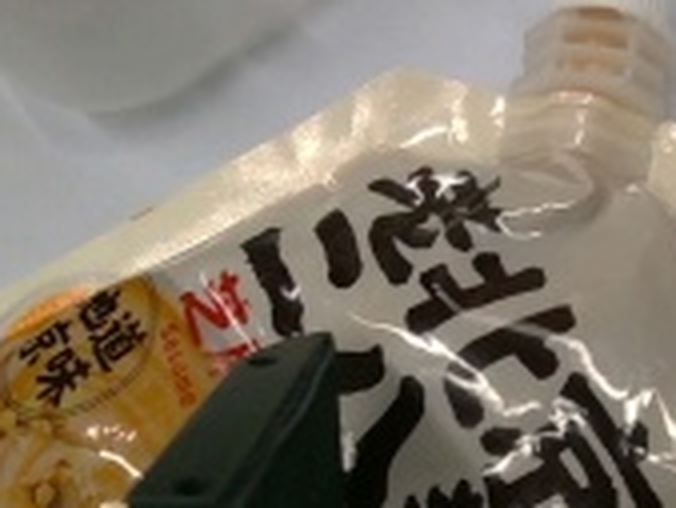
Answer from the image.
Distance from camera to the surface at (110, 150): does it exceed 12 centimetres? Reply YES or NO.
=> YES
Find the distance between the spouted sauce pouch at (474, 394) and the camera. No need to be exact. Reply in plain English.
=> The spouted sauce pouch at (474, 394) is at a depth of 10 centimetres.
whether the surface at (574, 474) is farther from the viewer than the surface at (442, 30)
Reply YES or NO.
=> NO
What's the depth to the surface at (150, 434)? No need to be exact. Reply in plain English.
=> The camera sees the surface at (150, 434) at a depth of 11 centimetres.
